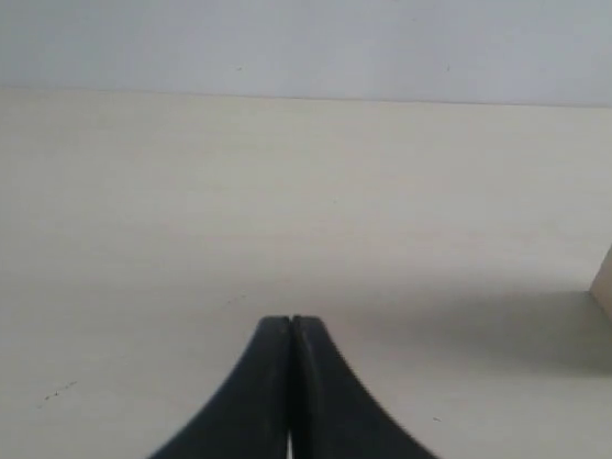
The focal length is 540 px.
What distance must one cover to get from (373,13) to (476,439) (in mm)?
472

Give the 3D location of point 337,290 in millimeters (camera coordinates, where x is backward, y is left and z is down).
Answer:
(-393, -23, 44)

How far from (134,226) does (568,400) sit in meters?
0.329

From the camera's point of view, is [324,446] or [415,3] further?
[415,3]

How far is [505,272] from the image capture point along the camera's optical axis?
1.392 feet

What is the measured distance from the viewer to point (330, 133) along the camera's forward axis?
0.595m

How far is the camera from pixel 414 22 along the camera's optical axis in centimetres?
62.1

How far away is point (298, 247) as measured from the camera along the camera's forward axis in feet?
1.413

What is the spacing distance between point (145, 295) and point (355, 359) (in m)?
0.150

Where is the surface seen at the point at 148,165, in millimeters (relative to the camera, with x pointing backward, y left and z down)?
(-516, 151, -62)

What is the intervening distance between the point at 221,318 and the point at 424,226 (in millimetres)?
198

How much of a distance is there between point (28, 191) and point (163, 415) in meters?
0.267

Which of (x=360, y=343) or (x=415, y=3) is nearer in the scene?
(x=360, y=343)

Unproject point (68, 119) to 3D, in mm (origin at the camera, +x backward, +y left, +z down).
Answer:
(-580, 258, -120)

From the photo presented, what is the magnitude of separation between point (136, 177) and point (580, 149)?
46.9 centimetres

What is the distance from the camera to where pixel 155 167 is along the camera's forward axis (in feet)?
1.683

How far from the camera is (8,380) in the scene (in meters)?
0.313

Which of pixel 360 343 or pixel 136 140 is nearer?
pixel 360 343

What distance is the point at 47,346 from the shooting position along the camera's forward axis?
1.097 feet

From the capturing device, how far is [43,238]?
41.7cm

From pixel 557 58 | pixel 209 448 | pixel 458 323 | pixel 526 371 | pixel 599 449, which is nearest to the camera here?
pixel 209 448

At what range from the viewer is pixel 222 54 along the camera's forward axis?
24.69 inches

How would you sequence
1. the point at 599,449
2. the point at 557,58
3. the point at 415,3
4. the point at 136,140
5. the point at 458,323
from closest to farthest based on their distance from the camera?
the point at 599,449, the point at 458,323, the point at 136,140, the point at 415,3, the point at 557,58
